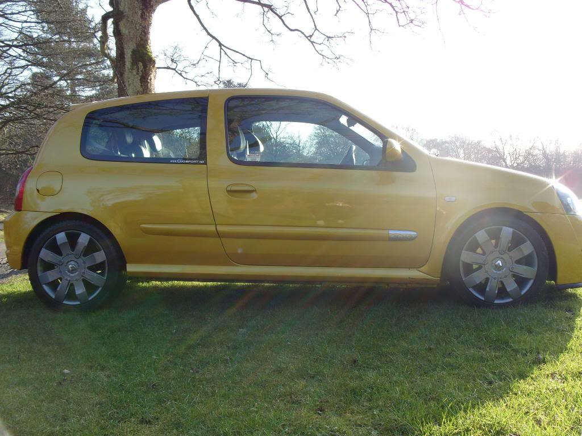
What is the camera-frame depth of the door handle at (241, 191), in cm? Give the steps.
Opposite edges: (225, 190), (256, 190)
Real span across the line of sight ≈ 17.8 cm
Span in the image = 256 - 225 = 31 px
Focal length ≈ 590 px
Depth = focal length · real span / span in the image = 590 · 17.8 / 31 = 338.8 cm
